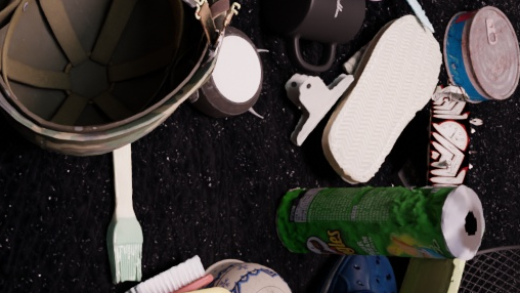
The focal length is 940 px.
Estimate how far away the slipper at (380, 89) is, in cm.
111.7
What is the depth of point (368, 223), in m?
0.91
